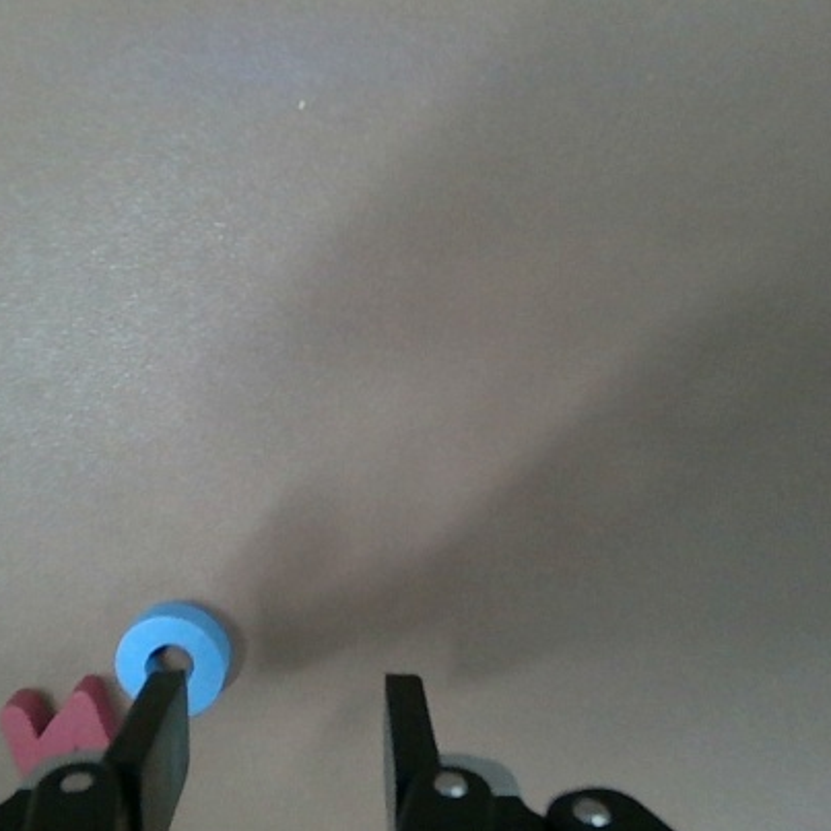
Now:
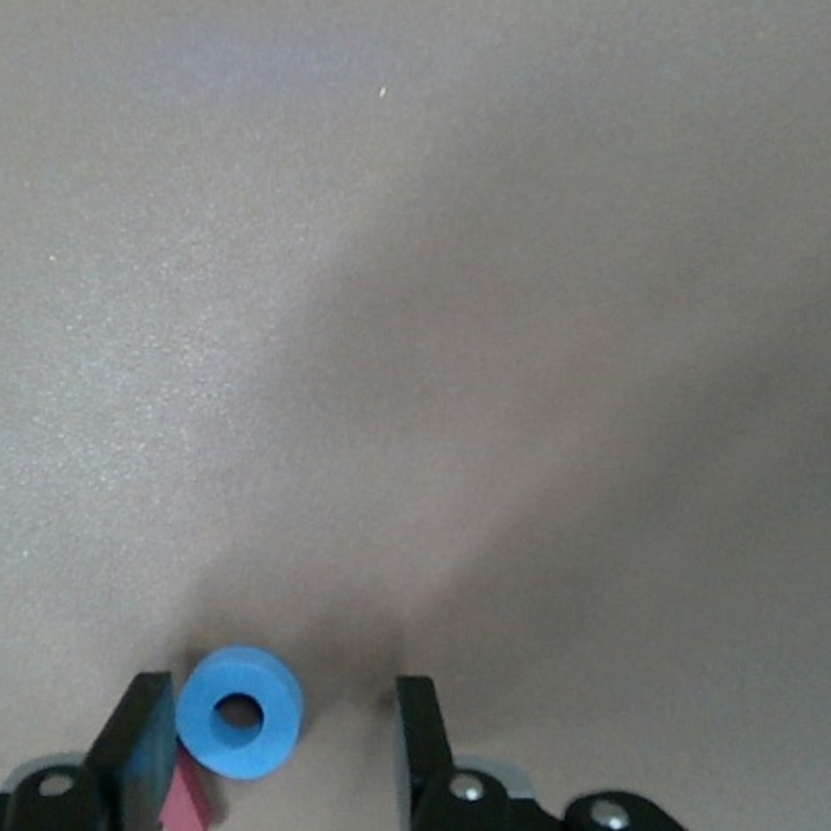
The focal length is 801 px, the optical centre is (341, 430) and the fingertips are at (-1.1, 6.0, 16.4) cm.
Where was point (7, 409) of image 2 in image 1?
out of view
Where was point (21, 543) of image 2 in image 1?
out of view
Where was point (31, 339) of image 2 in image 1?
out of view
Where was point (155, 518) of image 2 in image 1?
[79, 483]
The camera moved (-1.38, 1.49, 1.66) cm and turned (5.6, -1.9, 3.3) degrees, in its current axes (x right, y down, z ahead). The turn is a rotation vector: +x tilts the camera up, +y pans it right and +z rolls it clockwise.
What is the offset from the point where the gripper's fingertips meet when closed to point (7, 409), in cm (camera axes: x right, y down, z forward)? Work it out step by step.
Match in image 1: out of view, so can't triangulate
Depth: about 16.8 cm
Right of the camera = (x - centre x) * depth / focal length = (7 - 341) * 16.8 / 801 = -7.0 cm
Down from the camera = (y - centre y) * depth / focal length = (409 - 430) * 16.8 / 801 = -0.4 cm
From the fingertips = (right, down, depth) - fingertips = (-7.0, -0.4, 16.8) - (-1.1, 6.0, 16.4) = (-5.9, -6.4, 0.4) cm
Would closing now pinch that exact spot? no
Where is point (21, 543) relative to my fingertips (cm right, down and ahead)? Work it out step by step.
Match in image 1: out of view, so can't triangulate
Depth: about 17.1 cm
Right of the camera = (x - centre x) * depth / focal length = (21 - 341) * 17.1 / 801 = -6.8 cm
Down from the camera = (y - centre y) * depth / focal length = (543 - 430) * 17.1 / 801 = 2.4 cm
From the fingertips = (right, down, depth) - fingertips = (-6.8, 2.4, 17.1) - (-1.1, 6.0, 16.4) = (-5.7, -3.6, 0.7) cm
Would closing now pinch that exact spot? no
